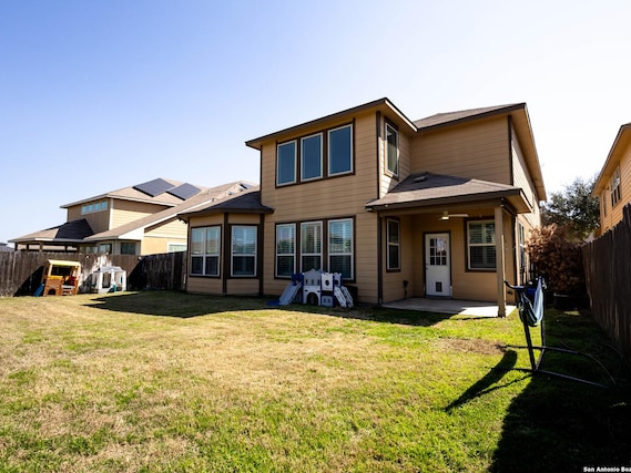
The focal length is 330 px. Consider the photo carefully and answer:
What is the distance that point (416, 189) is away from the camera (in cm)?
942

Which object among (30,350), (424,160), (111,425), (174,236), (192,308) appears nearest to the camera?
(111,425)

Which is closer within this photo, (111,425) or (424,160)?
(111,425)

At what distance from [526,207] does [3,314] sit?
13.7m

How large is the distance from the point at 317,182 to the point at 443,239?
14.4 ft

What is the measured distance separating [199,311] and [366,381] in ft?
19.4

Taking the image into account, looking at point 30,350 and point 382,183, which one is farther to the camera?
point 382,183

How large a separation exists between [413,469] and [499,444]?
0.72m

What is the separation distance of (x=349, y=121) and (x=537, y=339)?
746cm

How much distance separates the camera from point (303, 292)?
32.0ft

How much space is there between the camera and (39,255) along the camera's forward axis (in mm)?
13088

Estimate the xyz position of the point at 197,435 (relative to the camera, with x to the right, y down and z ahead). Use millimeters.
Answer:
(-862, 1466, 2456)

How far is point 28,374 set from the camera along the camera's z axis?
12.5 feet

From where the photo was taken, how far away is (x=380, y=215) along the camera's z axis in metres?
9.24

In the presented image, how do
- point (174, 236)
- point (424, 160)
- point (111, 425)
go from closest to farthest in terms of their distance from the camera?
1. point (111, 425)
2. point (424, 160)
3. point (174, 236)

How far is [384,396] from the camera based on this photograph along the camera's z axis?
3.12 meters

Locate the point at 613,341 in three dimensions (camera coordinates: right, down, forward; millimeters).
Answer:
(4457, 1568, 4824)

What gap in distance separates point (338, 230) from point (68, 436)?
816 cm

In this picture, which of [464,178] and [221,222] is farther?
[221,222]

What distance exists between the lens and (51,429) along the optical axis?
260 cm

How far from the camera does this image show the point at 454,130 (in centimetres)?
1066

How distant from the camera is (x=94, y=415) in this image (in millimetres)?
2818

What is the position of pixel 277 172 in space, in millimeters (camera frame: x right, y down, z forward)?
(-1325, -2291, 11755)
